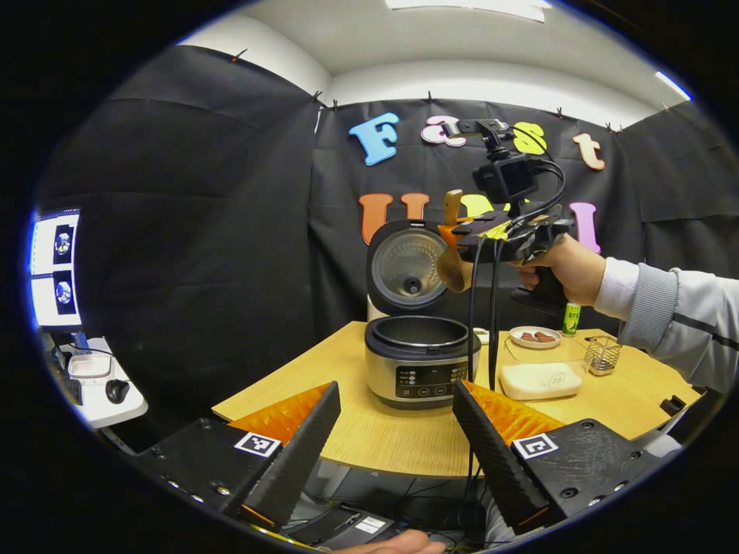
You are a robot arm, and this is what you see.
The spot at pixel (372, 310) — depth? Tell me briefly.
The spot at pixel (372, 310) has a depth from the camera of 0.766 m.
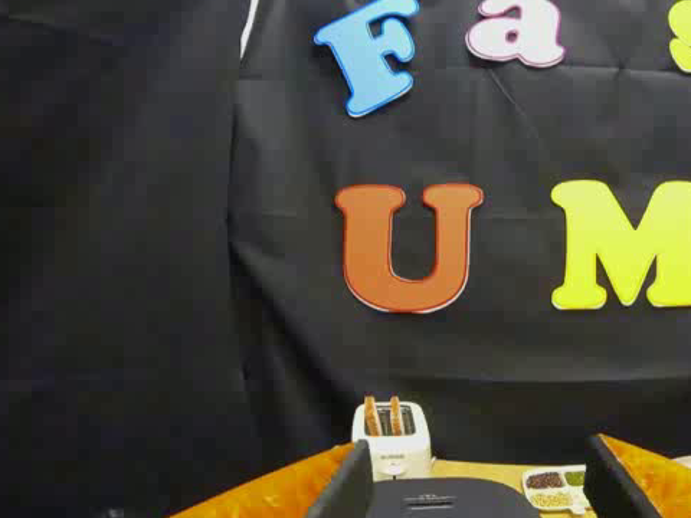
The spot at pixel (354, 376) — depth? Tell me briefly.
The spot at pixel (354, 376) has a depth from the camera of 0.973 m.
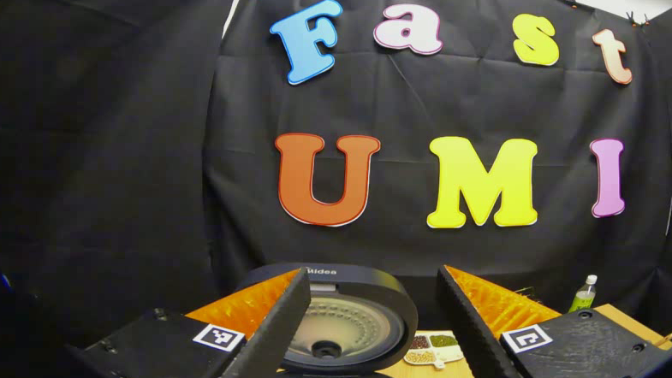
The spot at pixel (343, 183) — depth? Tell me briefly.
The spot at pixel (343, 183) has a depth from the camera of 0.769 m.
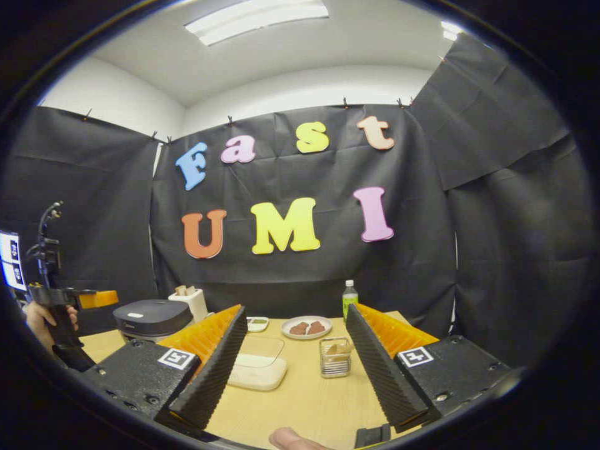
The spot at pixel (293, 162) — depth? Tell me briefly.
The spot at pixel (293, 162) has a depth from the camera of 1.048 m.
